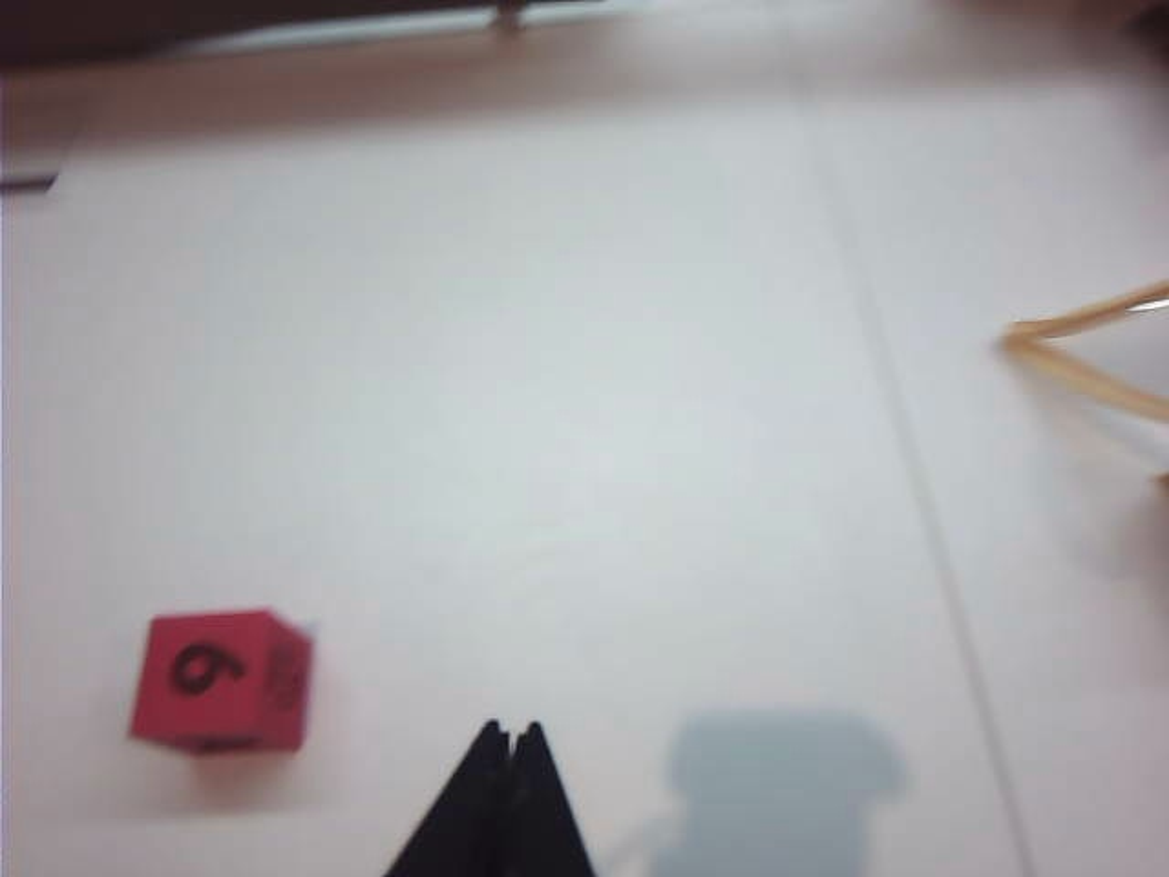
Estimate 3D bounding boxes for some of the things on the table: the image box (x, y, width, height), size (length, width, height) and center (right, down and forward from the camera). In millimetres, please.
- red cube: [132, 610, 180, 143], [55, 51, 51], [-150, 109, 361] mm

